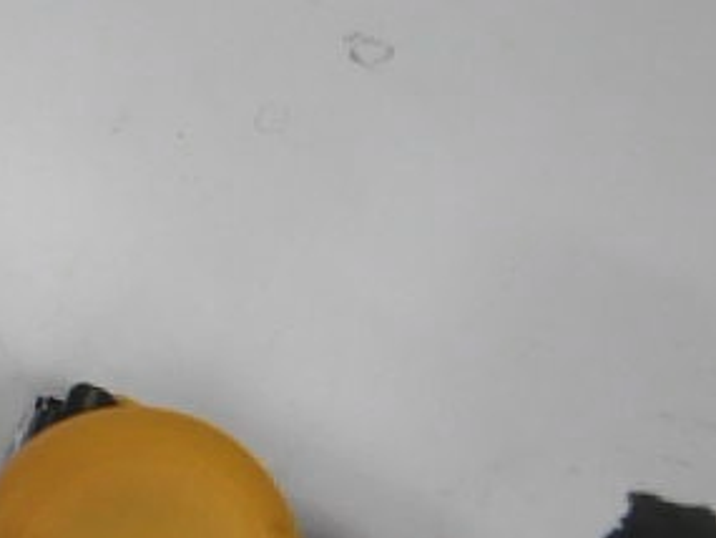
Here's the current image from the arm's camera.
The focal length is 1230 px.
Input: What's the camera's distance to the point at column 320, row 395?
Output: Roughly 22.2 centimeters.
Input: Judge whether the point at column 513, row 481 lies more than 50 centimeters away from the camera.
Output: No.
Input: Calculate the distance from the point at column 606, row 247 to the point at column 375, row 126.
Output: Best guess: 5.1 centimeters.
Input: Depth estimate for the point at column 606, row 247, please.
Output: About 24.5 centimeters.
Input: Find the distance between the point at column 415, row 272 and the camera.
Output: It's about 23.2 centimeters away.
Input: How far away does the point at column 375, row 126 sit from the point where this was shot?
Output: Around 23.4 centimeters.
